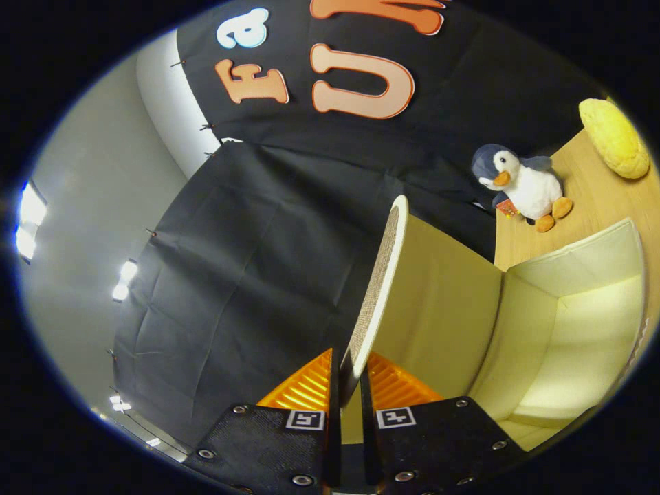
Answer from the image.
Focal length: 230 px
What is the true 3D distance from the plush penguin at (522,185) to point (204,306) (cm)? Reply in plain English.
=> roughly 104.9 centimetres
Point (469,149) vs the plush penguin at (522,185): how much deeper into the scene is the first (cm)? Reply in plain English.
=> Around 25.8 centimetres deeper.
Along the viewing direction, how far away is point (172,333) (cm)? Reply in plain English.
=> Looks like 71.2 centimetres.
